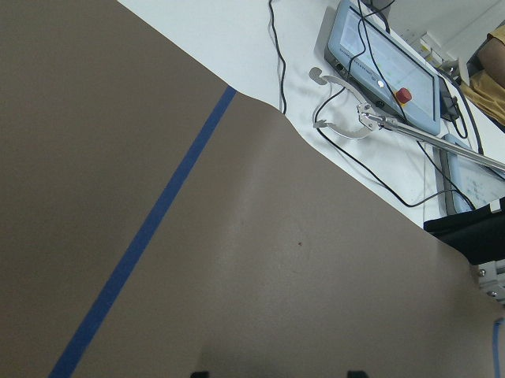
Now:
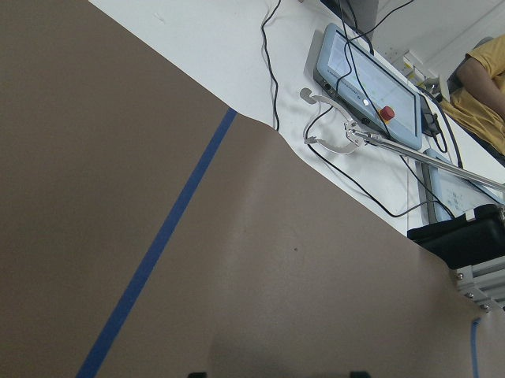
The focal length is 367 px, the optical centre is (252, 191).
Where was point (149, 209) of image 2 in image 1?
[132, 199]
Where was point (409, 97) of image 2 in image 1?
[428, 79]
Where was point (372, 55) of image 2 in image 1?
[388, 34]
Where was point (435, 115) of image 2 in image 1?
[454, 98]
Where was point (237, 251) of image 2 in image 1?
[233, 246]
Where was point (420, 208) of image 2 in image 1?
[437, 197]
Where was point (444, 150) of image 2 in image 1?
[464, 136]
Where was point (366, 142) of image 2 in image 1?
[380, 127]
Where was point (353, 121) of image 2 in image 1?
[366, 104]
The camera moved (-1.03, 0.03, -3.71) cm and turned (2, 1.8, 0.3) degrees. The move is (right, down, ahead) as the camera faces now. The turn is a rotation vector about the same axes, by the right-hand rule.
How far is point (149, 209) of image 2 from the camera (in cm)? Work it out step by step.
Same point in image 1: (132, 199)
Lens distortion: small
Corrected for the turn = (132, 199) rotated by (-2, -1.8, -0.3) degrees = (119, 213)
Disparity in x = 119 - 149 = -30 px
Pixels from centre = 119 - 252 = -133 px
Depth = (focal length × move right - pixels from centre × move ahead) / disparity = (367 × (-1.03) - (-133) × (-3.71)) / (-30) = (-378.01 - 493.43) / (-30) = -871.44 / (-30) = 29.0 cm
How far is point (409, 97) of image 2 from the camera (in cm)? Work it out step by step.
Same point in image 1: (428, 79)
Lens distortion: small
Corrected for the turn = (428, 79) rotated by (-2, -1.8, -0.3) degrees = (412, 93)
Disparity in y = 93 - 97 = -4 px, too small to triangulate
Depth by eye ≈ 89.5 cm
